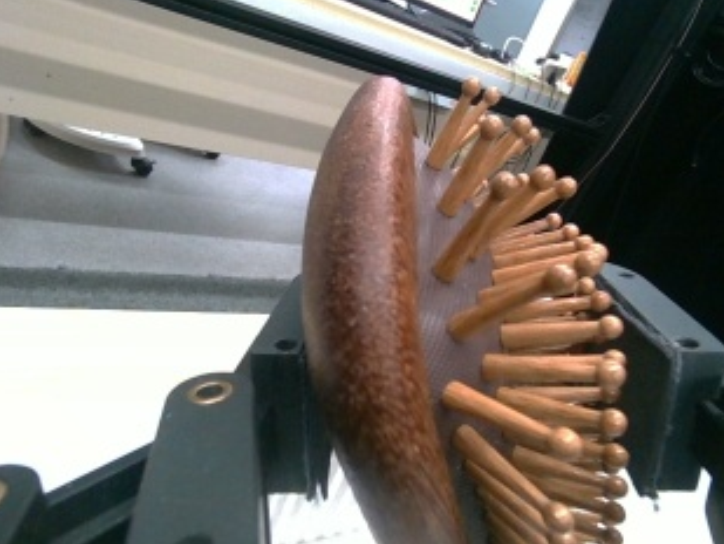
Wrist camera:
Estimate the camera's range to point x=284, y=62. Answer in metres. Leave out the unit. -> 1.196
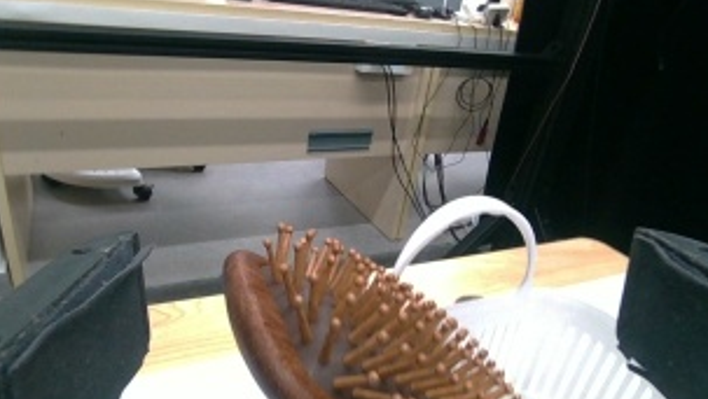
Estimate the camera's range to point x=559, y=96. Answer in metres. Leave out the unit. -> 1.326
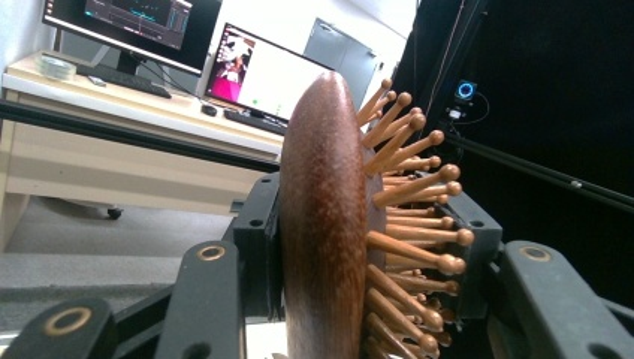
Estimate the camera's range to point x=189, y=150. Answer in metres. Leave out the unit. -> 1.001
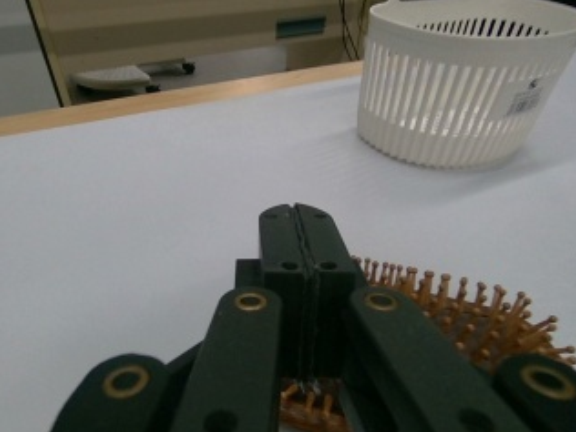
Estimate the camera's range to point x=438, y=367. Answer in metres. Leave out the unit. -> 0.056
